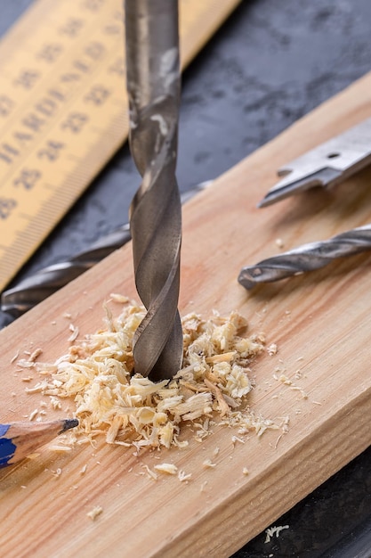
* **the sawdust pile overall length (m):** 0.044
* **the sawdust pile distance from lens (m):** 0.275
